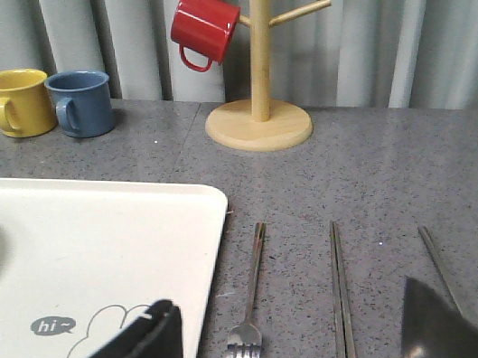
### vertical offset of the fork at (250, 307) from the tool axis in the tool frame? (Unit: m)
Down by 0.128 meters.

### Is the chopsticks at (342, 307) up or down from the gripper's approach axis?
Down.

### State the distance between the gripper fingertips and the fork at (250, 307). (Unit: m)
About 0.243 meters.

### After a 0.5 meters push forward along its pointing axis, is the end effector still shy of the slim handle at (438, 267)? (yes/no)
No.

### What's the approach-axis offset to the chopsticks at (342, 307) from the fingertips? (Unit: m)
About 0.209 meters.

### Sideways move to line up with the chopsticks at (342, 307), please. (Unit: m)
Right by 0.040 meters.

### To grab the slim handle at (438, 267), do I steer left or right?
Right.

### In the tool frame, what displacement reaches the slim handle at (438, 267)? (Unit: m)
Right by 0.131 meters, down by 0.119 meters, forward by 0.257 meters.

